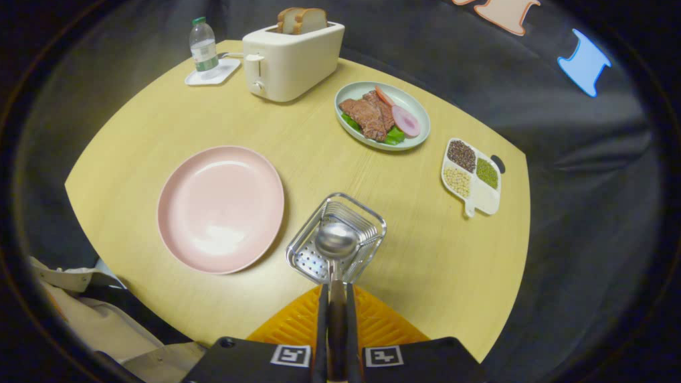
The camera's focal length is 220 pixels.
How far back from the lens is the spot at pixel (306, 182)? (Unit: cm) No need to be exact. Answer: ~34cm
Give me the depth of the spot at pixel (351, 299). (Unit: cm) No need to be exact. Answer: ~12cm
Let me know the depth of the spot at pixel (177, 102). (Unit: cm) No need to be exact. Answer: ~38cm
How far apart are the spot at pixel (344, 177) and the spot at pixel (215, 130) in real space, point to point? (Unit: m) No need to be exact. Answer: ~0.27m
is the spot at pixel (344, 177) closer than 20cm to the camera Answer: No
